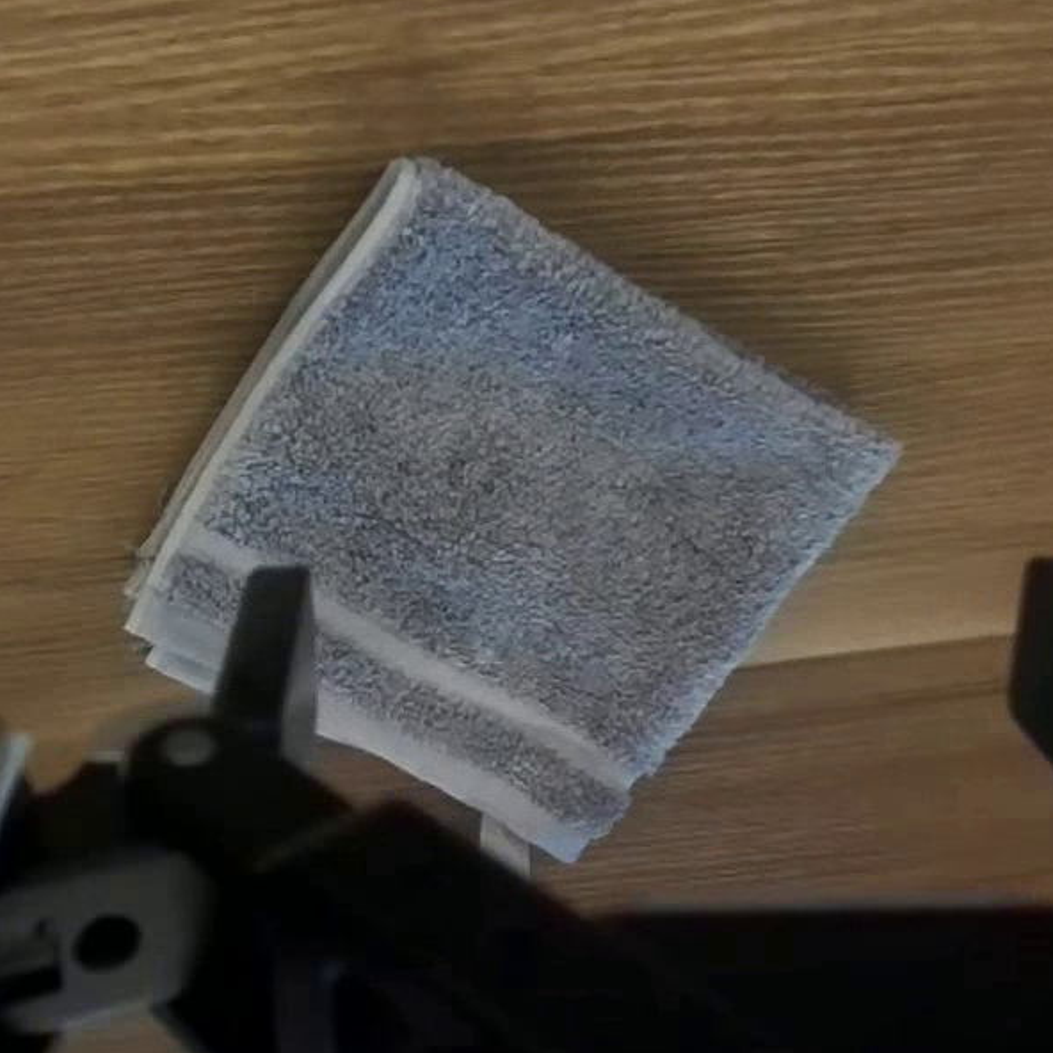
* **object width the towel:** 173 millimetres
